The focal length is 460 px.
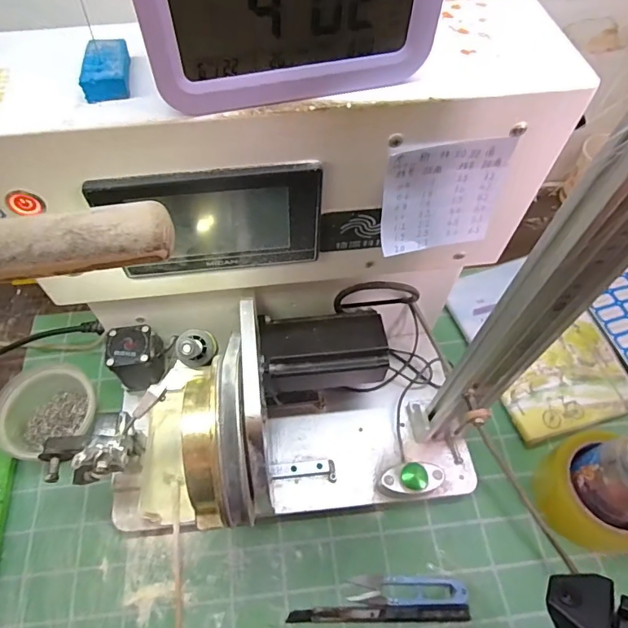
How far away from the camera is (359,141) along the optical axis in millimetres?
256

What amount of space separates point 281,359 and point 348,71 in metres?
0.243

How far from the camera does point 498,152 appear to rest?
0.278 metres

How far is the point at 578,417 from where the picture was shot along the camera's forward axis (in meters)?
0.495

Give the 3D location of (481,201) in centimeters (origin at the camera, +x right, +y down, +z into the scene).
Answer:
(10.8, -7.3, 30.5)

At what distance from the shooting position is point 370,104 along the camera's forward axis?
23.8 cm

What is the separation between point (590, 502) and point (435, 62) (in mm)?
391

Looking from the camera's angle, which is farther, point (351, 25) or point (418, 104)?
point (418, 104)

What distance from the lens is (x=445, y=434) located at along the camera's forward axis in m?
0.468

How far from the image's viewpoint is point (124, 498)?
438 millimetres

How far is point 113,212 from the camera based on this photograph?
0.177 meters

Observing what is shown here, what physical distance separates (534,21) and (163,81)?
0.731 ft

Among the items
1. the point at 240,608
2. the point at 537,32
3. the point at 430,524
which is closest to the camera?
the point at 537,32

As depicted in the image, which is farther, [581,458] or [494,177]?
[581,458]

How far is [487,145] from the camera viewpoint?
0.893 feet

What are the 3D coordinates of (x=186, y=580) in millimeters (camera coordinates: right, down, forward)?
(-118, 245, 422)

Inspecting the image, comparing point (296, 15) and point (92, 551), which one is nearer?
point (296, 15)

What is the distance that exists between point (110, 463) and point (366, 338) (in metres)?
0.235

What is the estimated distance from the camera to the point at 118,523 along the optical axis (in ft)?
1.399

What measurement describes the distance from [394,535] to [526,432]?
0.171 m

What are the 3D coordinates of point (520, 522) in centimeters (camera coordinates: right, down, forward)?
(19.6, 19.9, 46.0)

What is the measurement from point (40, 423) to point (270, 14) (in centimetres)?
46.0

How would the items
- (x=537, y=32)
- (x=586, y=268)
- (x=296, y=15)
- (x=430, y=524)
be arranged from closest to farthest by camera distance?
1. (x=296, y=15)
2. (x=586, y=268)
3. (x=537, y=32)
4. (x=430, y=524)
